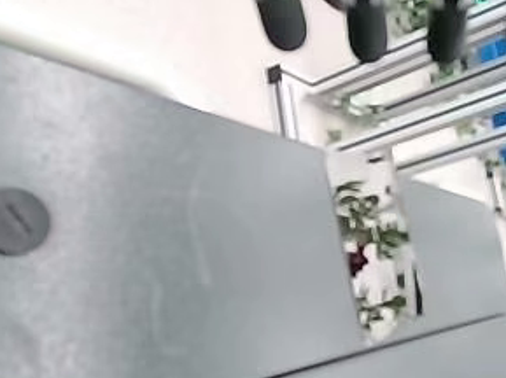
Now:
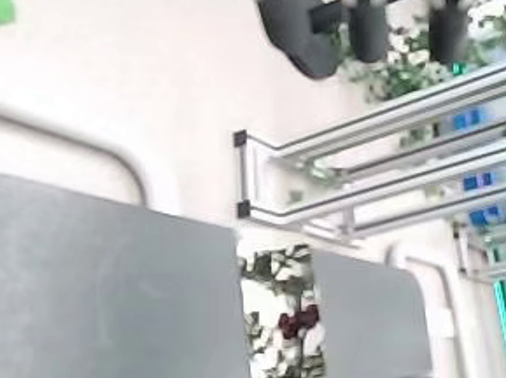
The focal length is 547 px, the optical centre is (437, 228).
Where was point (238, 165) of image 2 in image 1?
[275, 102]
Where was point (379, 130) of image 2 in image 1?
[408, 64]
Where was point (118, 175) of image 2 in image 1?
hidden
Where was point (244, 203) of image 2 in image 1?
hidden
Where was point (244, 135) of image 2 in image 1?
[278, 71]
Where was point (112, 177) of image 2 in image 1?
hidden
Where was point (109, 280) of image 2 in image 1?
[201, 207]
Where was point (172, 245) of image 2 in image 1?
[260, 168]
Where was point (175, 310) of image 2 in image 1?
[272, 243]
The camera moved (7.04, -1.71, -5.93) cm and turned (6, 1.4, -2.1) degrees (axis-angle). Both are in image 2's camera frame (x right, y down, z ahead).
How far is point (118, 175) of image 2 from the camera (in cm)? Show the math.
Same point in image 1: hidden, so can't triangulate
Estimated depth: about 91.1 cm
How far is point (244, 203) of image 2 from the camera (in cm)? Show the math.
Same point in image 1: hidden, so can't triangulate
Estimated depth: about 114.5 cm
